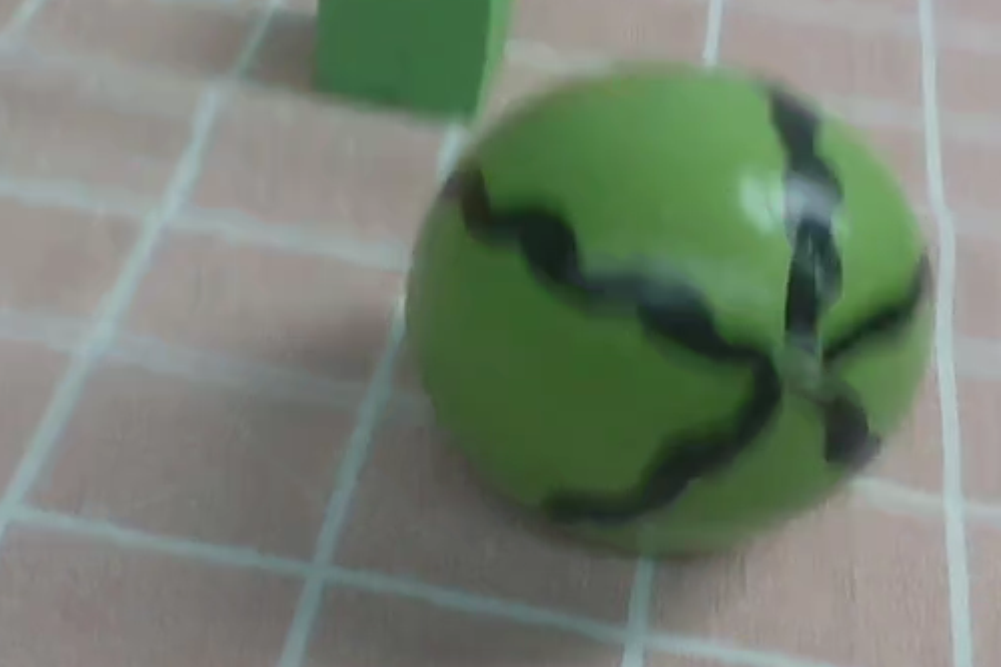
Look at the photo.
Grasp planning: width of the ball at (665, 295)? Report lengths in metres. 0.070 metres
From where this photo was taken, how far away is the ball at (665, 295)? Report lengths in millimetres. 231 millimetres
